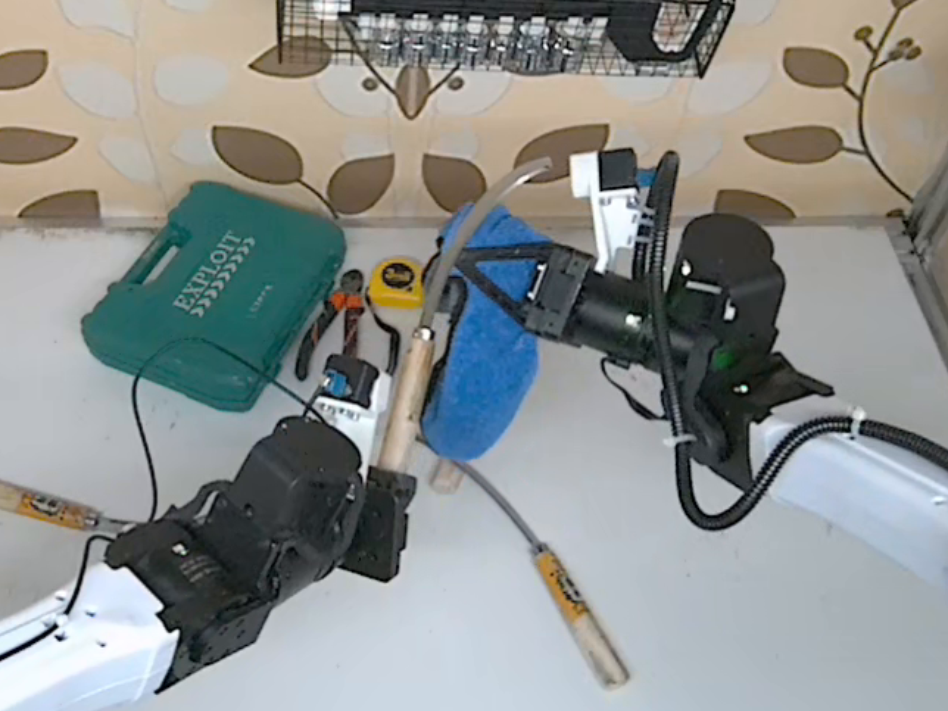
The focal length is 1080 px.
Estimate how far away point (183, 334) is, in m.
1.08
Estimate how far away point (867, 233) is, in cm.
123.0
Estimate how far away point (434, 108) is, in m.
1.15
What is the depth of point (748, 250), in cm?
68.6
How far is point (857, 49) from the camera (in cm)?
108.5
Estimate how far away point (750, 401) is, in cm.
69.5
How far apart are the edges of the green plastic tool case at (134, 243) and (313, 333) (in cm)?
22.4
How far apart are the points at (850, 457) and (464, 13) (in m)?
0.46
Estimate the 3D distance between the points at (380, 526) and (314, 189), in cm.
59.6
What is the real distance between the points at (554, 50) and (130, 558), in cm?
55.2
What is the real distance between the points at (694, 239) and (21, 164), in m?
0.78
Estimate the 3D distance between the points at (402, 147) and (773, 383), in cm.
57.4
